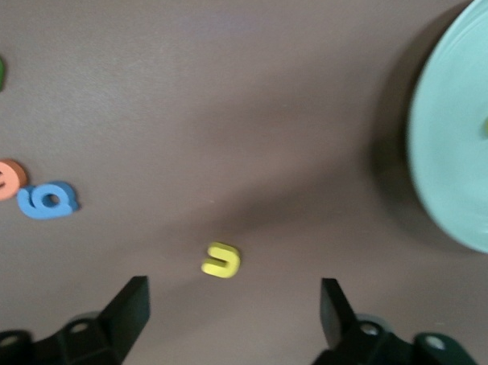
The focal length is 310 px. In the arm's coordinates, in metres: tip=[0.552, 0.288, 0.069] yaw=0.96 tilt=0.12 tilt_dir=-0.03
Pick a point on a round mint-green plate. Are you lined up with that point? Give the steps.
Round mint-green plate: pixel (461, 164)
Spot straight below the gripper: (236, 230)
Offset right in the image ≈ 0.169 m
Offset up in the image ≈ 0.049 m
Image right, in the arm's axes = (cos(yaw), sin(yaw)) = (cos(0.96), sin(0.96)) = (0.574, 0.819)
Image up, in the arm's axes = (-sin(yaw), cos(yaw)) = (-0.819, 0.574)
Move = offset right · image right + offset up · image up = 0.169 · (0.574, 0.819) + 0.049 · (-0.819, 0.574) = (0.057, 0.167) m
New position = tip + move = (0.552, 0.288) + (0.057, 0.167) = (0.609, 0.455) m
Length of the move = √(0.057² + 0.167²) = 0.176 m
Lined up (within 0.02 m)? 0.176 ≥ 0.02, so no
